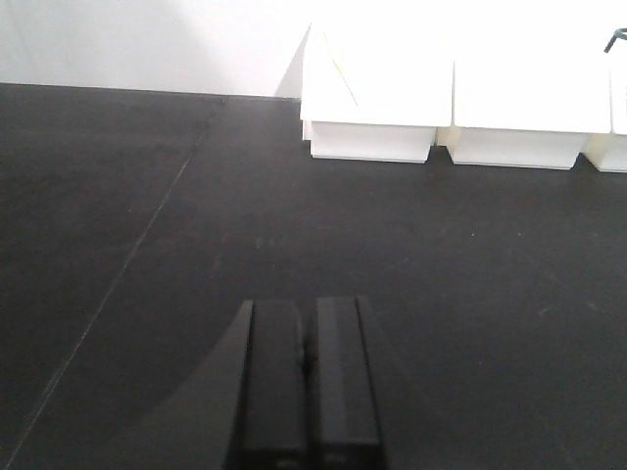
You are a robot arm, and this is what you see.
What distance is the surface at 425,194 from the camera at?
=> 47.4 cm
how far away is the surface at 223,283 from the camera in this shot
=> 35.6 cm
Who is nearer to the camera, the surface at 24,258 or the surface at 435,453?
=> the surface at 435,453
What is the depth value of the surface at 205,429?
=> 6.8 cm
